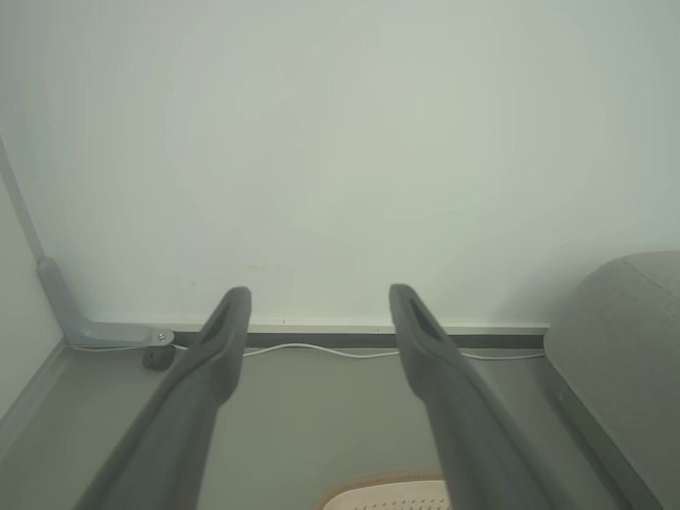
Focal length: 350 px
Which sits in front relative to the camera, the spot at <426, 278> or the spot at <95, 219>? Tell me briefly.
Closer: the spot at <95, 219>
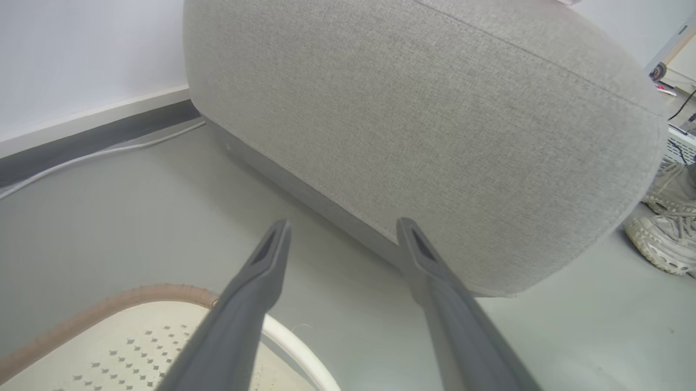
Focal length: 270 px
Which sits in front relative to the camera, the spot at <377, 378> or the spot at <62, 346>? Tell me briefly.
Closer: the spot at <62, 346>
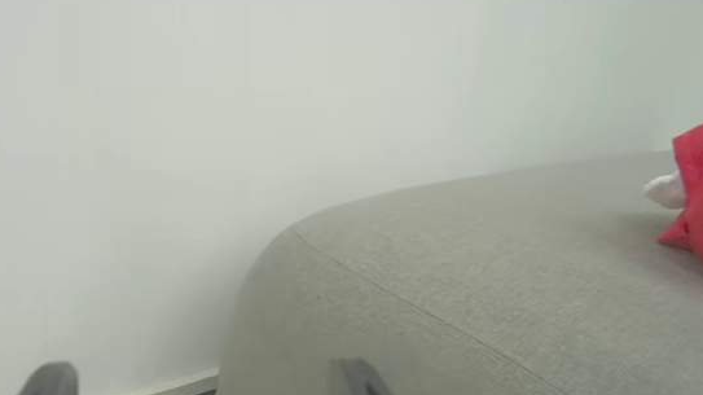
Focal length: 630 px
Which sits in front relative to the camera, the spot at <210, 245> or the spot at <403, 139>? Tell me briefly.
Closer: the spot at <210, 245>
